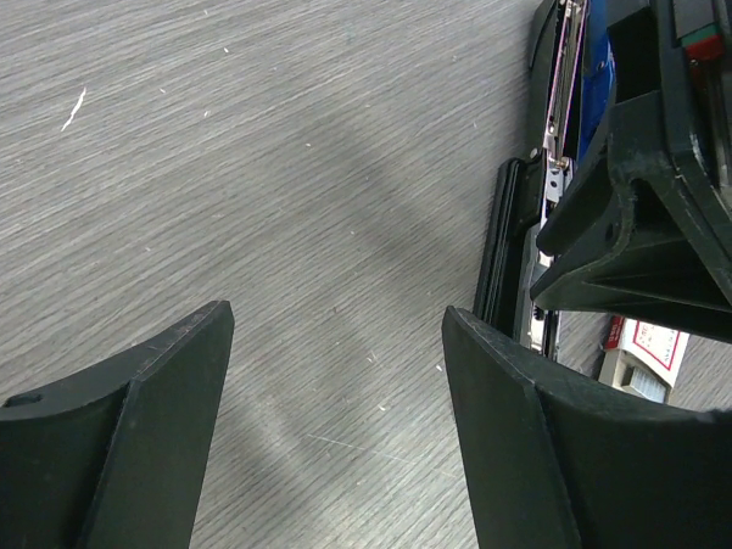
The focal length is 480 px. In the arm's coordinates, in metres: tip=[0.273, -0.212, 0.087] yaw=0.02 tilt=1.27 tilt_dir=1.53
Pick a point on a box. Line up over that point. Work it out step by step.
Box: pixel (643, 353)
Going straight down, the gripper lands at: (302, 355)
Error right in the picture: about 0.171 m
Error up in the picture: about 0.007 m
Picture right, in the arm's axes = (cos(yaw), sin(yaw)) = (cos(0.02), sin(0.02)) = (1.000, 0.020)
Picture up, in the arm's axes = (-sin(yaw), cos(yaw)) = (-0.020, 1.000)
Move = error right * picture right + error up * picture up = 0.171 * (1.000, 0.020) + 0.007 * (-0.020, 1.000) = (0.171, 0.010) m
Goal = tip + move = (0.273, -0.212) + (0.171, 0.010) = (0.444, -0.202) m
Length of the move = sqrt(0.171^2 + 0.010^2) = 0.171 m
Lined up to begin with (within 0.02 m)? 0.171 >= 0.02, so no
